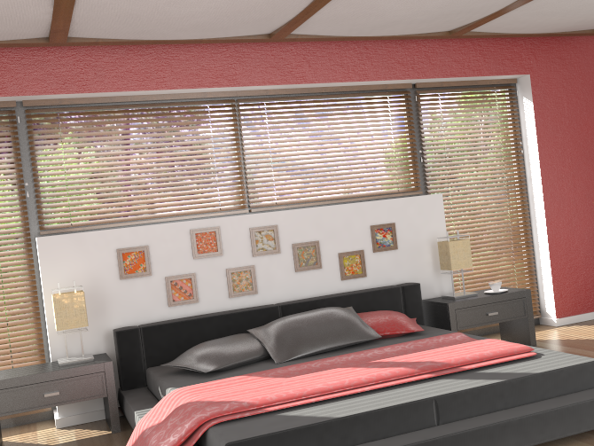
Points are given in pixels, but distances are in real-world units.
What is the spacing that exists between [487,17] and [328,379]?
2.93m

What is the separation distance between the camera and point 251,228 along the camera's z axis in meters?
5.46

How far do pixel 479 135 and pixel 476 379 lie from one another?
3285 millimetres

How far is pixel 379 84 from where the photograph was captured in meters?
6.10

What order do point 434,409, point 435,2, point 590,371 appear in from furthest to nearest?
point 435,2, point 590,371, point 434,409

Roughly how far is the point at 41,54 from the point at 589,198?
174 inches

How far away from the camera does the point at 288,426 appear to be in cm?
316

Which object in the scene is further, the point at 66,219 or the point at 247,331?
the point at 66,219

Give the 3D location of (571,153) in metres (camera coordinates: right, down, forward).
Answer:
(2.31, -0.58, 6.48)

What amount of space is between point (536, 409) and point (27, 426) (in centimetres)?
338

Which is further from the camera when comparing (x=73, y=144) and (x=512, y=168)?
(x=512, y=168)

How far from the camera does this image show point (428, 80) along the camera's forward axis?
614cm

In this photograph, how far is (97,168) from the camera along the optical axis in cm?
545

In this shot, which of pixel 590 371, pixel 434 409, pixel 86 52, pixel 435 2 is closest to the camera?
pixel 434 409

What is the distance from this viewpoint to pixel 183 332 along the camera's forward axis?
16.8 feet

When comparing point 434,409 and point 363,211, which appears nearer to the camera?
point 434,409

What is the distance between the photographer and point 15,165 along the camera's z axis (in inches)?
208

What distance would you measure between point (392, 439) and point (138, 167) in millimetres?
3019

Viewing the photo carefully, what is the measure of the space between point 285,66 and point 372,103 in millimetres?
807

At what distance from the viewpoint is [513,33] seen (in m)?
5.97

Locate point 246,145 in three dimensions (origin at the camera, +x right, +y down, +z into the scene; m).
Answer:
(-0.36, -0.57, 5.84)

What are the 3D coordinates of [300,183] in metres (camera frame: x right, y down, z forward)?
(0.03, -0.29, 5.96)

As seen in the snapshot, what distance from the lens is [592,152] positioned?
656 cm
